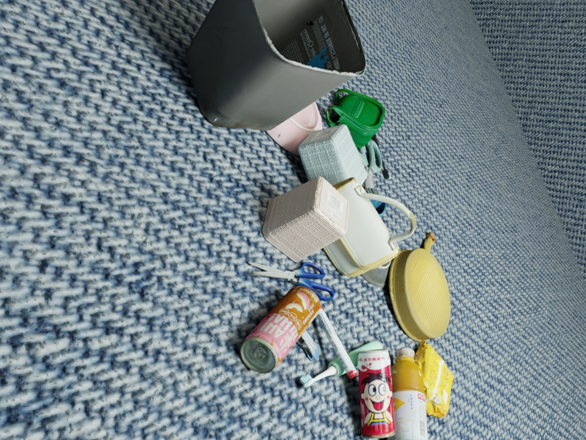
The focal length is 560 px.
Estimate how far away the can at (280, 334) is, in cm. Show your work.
Opposite edges: (313, 291), (249, 368)
True size ≈ 14.3 cm
Size in the image = √((313 − 249)² + (368 − 291)²) = 100 px
Distance from the camera = focal length × true size ÷ size in the image = 560 × 14.3 ÷ 100 = 80.1 cm
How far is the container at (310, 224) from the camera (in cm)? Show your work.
Opposite edges: (266, 240), (345, 198)
True size ≈ 14.5 cm
Size in the image = √((345 − 266)² + (240 − 198)²) = 89 px
Distance from the camera = focal length × true size ÷ size in the image = 560 × 14.5 ÷ 89 = 91.2 cm
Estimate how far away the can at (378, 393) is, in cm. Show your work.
Opposite edges: (372, 349), (378, 438)
True size ≈ 14.2 cm
Size in the image = √((378 − 372)² + (438 − 349)²) = 89 px
Distance from the camera = focal length × true size ÷ size in the image = 560 × 14.2 ÷ 89 = 89.3 cm
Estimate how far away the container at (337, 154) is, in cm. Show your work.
Opposite edges: (298, 154), (359, 154)
True size ≈ 11.3 cm
Size in the image = 359 − 298 = 61 px
Distance from the camera = focal length × true size ÷ size in the image = 560 × 11.3 ÷ 61 = 103.7 cm
